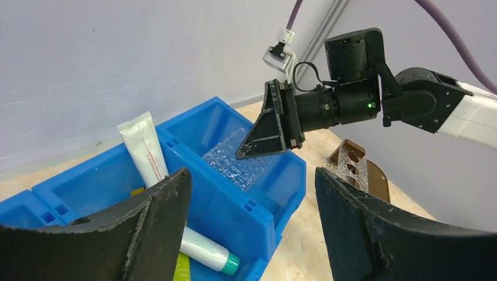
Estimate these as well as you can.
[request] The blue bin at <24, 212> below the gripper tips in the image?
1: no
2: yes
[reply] 2: yes
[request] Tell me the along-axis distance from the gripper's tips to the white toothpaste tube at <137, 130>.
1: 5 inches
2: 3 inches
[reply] 1: 5 inches
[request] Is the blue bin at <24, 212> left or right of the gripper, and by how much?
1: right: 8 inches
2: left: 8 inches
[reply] 2: left: 8 inches
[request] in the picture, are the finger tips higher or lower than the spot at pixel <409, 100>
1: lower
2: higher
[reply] 1: lower
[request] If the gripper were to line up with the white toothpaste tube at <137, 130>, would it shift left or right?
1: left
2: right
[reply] 1: left
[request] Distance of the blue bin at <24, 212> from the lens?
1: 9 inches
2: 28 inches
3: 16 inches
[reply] 1: 9 inches
